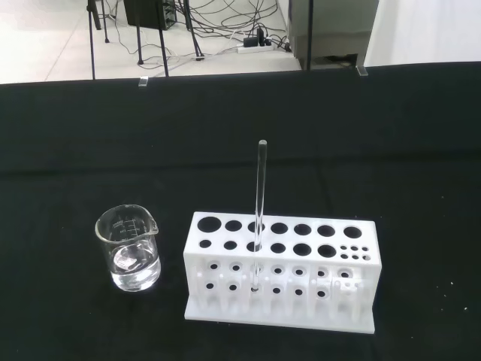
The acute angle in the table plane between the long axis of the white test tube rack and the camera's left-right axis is 6 degrees.
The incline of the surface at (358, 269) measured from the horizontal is 83 degrees.
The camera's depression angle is 41 degrees.
